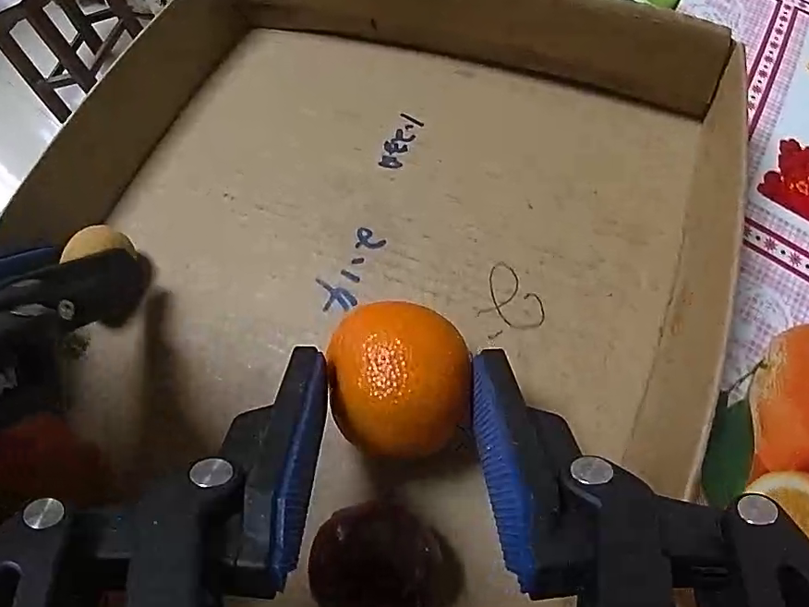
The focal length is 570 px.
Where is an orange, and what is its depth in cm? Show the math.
Position in the image: (400, 364)
Edges: (398, 301), (398, 456)
Apparent size = 456 − 301 = 155 px
Real size ≈ 3.4 cm
Distance from the camera = focal length × real size ÷ apparent size = 570 × 3.4 ÷ 155 = 12.5 cm
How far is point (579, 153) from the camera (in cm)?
17.1
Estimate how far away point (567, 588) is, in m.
0.065
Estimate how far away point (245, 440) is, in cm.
9.0
